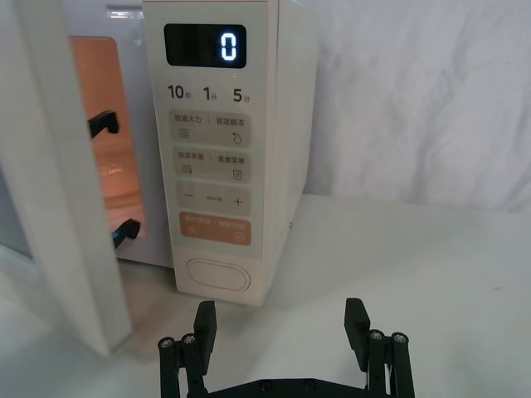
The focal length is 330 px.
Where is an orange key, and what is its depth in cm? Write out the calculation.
Position in the image: (215, 227)
Edge pixels: (180, 223), (251, 234)
Size in pixels = sqrt((251 - 180)^2 + (234 - 223)^2) = 72 px
True size ≈ 5.8 cm
Depth = focal length * true size / size in pixels = 330 * 5.8 / 72 = 26.6 cm
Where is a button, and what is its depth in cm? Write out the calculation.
Position in the image: (217, 274)
Edge pixels: (187, 269), (249, 280)
Size in pixels = sqrt((249 - 187)^2 + (280 - 269)^2) = 63 px
True size ≈ 5.5 cm
Depth = focal length * true size / size in pixels = 330 * 5.5 / 63 = 28.8 cm
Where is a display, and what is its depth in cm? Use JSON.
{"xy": [205, 44], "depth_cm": 19.6}
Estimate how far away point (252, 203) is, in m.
0.24
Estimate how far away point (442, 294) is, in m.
0.32
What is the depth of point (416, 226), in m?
0.44
